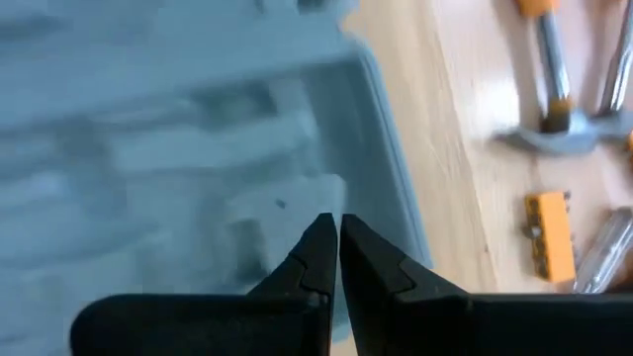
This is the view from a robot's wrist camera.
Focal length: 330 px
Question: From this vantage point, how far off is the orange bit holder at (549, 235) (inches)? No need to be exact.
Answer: About 7 inches

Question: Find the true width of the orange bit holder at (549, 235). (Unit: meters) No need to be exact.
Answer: About 0.02 meters

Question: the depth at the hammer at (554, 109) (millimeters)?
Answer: About 181 millimeters

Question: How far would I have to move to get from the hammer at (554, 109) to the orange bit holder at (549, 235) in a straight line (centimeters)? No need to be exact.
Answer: About 7 centimeters

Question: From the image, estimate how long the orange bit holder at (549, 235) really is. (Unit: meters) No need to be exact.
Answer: About 0.05 meters

